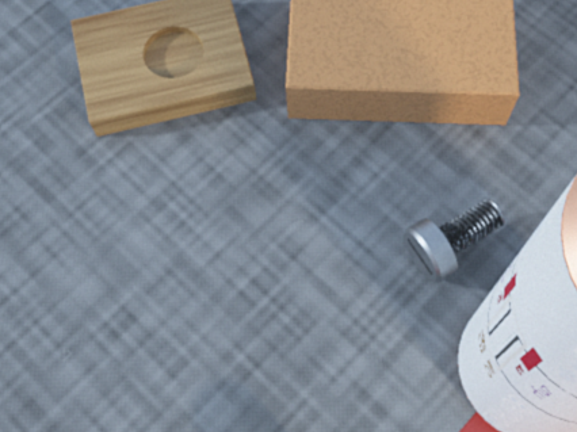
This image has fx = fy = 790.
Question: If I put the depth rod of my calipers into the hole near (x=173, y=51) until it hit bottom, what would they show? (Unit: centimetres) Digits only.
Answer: 0.4

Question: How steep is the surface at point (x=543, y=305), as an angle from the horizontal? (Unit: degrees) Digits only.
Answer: 90

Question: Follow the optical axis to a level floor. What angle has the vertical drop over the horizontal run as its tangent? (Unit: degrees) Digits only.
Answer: 68

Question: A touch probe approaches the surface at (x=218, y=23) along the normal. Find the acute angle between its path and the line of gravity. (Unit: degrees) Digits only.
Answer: 0

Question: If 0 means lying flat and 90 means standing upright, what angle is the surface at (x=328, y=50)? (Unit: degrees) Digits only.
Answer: 0

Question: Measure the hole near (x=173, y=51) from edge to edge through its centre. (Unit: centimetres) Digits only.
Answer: 2.4

